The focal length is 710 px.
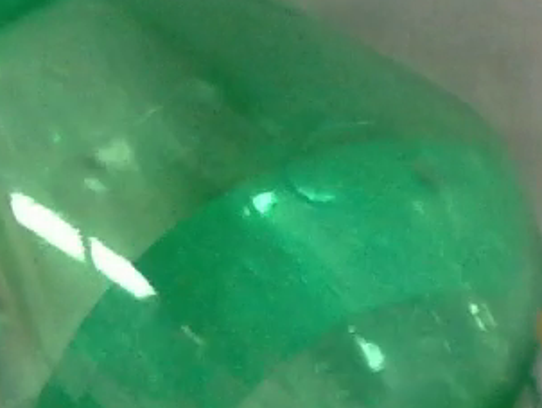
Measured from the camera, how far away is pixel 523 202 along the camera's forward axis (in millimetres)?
99

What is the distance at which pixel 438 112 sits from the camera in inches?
3.61

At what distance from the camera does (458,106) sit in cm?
9.2

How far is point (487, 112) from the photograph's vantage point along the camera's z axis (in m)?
0.092

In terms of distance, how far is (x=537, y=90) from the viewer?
0.089 meters
